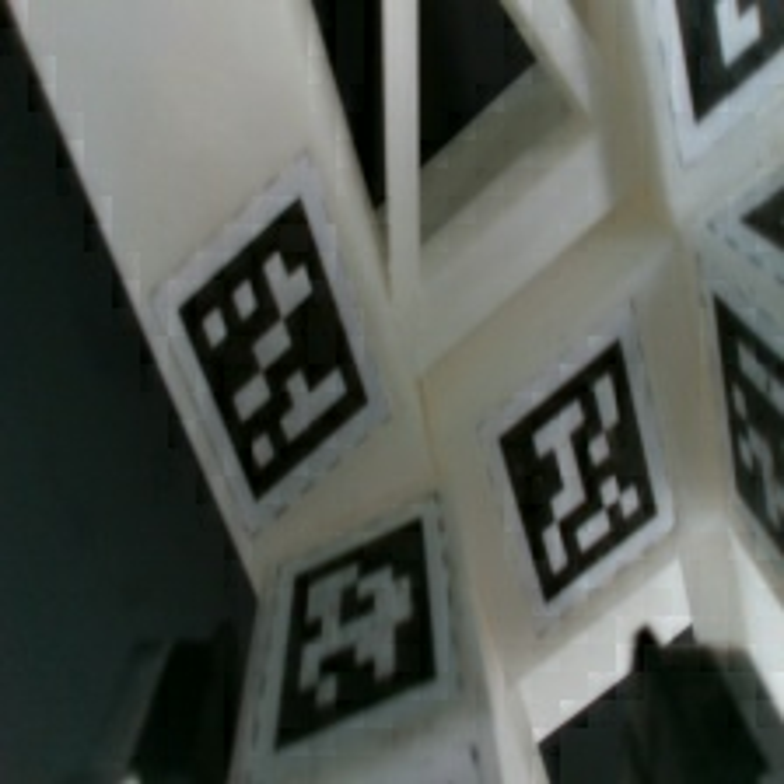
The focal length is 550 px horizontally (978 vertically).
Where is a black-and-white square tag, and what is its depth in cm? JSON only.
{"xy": [264, 330], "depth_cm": 7.8}
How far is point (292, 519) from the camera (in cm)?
8.5
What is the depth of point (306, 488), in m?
0.084
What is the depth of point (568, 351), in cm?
8.2
